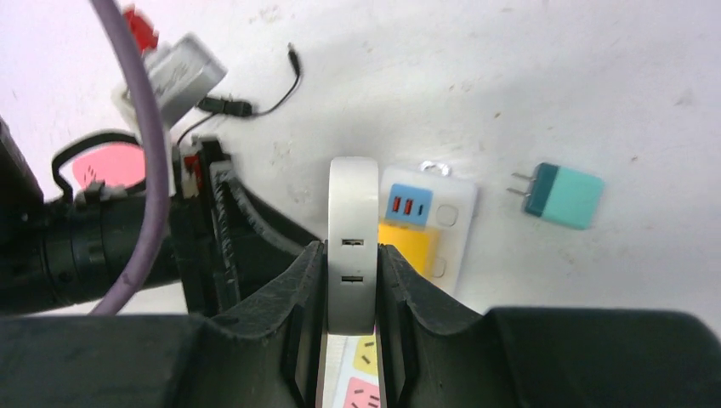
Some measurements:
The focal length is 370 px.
1. Distance of the teal plug near <565, 197> from the lens (millimetres)? Number only.
269
2. If I'm looking through this camera, how far away is the surface at <53, 135> (millimetres)? Number only.
474
3. The yellow cube adapter near <417, 246> nearer to the lens than the surface at <343, 371>?
yes
4. How much more distant from the viewpoint is the surface at <576, 239> than the surface at <30, 216> (millimetres)? Number only.
120
5. Give me the range from the camera to the surface at <553, 195>. Use millimetres. Number only.
271
6. Tell me the distance between the camera and the surface at <604, 274>. Use millimetres. Number only.
283
